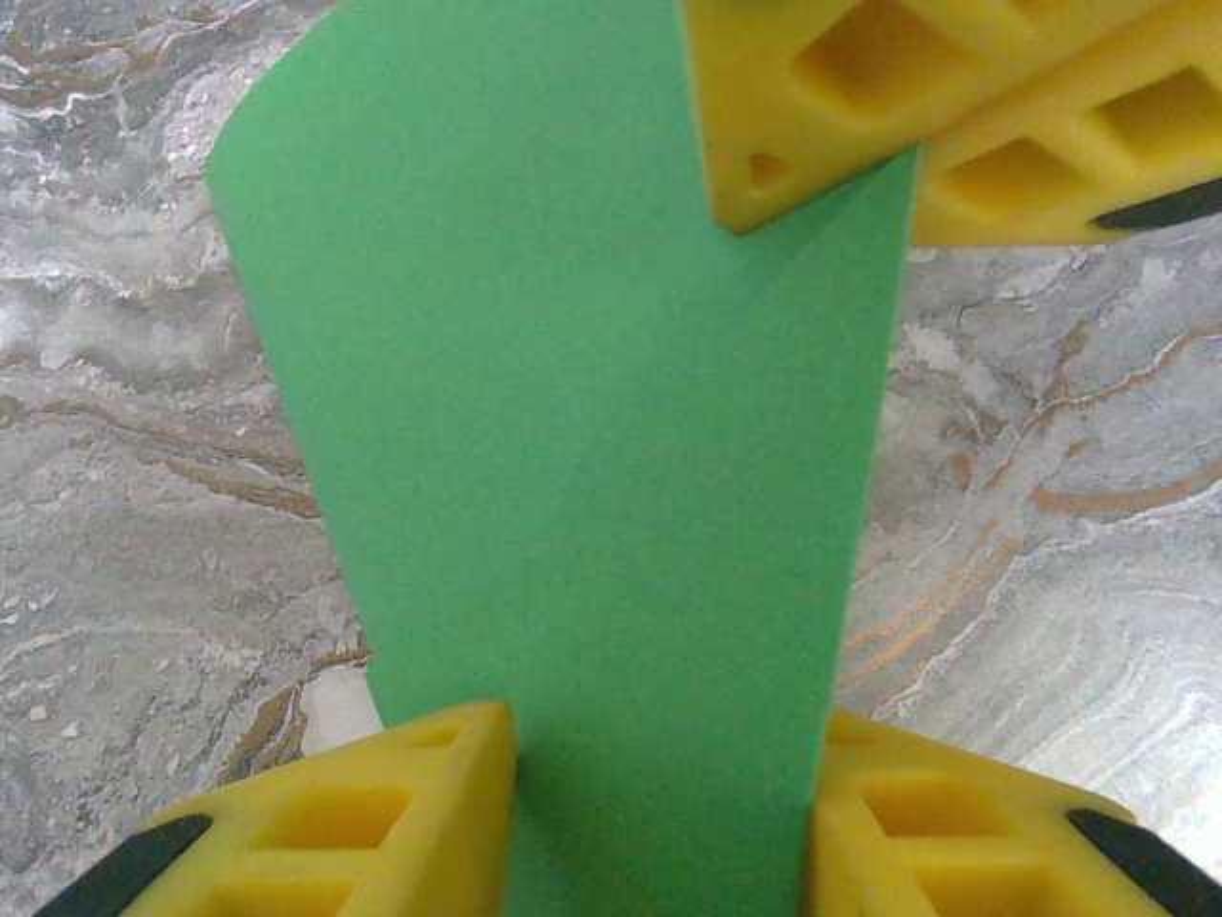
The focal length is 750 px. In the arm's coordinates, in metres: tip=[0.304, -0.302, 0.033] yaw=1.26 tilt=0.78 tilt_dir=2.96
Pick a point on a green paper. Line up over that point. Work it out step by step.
Green paper: at (583, 411)
Where the gripper would land: (630, 741)
Offset right in the picture: about -0.006 m
Offset up in the picture: about 0.041 m
Picture right, in the arm's axes = (cos(yaw), sin(yaw)) = (cos(1.26), sin(1.26)) = (0.306, 0.952)
Picture up, in the arm's axes = (-sin(yaw), cos(yaw)) = (-0.952, 0.306)
Move = offset right * picture right + offset up * picture up = -0.006 * (0.306, 0.952) + 0.041 * (-0.952, 0.306) = (-0.041, 0.007) m
Target = tip + move = (0.304, -0.302) + (-0.041, 0.007) = (0.263, -0.295) m
Distance to move = sqrt((-0.041)^2 + 0.007^2) = 0.042 m
Lined up before moving (within 0.02 m)? 0.042 >= 0.02, so no
